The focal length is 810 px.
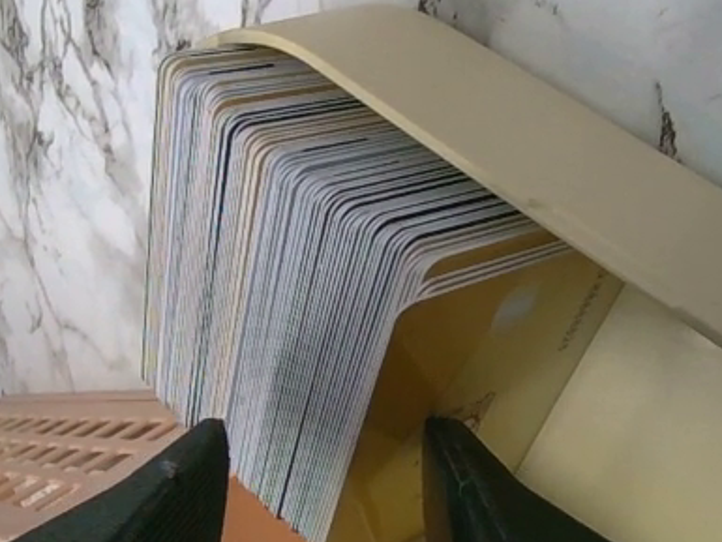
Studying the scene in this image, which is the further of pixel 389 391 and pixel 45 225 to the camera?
pixel 45 225

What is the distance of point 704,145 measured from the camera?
142 millimetres

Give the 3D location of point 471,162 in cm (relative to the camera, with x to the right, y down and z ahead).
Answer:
(1.6, -1.6, 12.0)

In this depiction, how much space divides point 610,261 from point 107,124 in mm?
203

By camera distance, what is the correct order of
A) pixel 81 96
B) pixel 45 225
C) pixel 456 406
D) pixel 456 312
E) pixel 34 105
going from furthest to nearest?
1. pixel 45 225
2. pixel 34 105
3. pixel 81 96
4. pixel 456 406
5. pixel 456 312

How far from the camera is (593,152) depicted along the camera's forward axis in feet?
0.44

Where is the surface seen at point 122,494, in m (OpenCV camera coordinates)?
(-0.030, 0.028, 0.102)

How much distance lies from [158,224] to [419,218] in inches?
2.40

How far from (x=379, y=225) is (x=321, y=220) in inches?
0.43

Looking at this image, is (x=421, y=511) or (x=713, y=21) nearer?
(x=713, y=21)

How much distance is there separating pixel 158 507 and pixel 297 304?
0.05 m

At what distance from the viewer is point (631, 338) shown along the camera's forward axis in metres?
0.16

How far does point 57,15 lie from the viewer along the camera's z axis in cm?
26.5

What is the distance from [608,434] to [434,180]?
0.08 m

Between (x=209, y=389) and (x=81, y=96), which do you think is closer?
(x=209, y=389)

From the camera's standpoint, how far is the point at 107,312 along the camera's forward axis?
12.75 inches

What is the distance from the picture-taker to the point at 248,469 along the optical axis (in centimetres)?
16.8

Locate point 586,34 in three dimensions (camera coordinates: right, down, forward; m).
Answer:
(0.041, -0.042, 0.150)

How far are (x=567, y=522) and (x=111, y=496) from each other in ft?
0.18

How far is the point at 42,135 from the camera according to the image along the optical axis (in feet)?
0.99

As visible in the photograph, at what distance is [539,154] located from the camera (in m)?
0.13

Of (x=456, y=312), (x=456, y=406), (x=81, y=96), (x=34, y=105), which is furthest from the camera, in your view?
(x=34, y=105)

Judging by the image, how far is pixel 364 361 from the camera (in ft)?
0.42
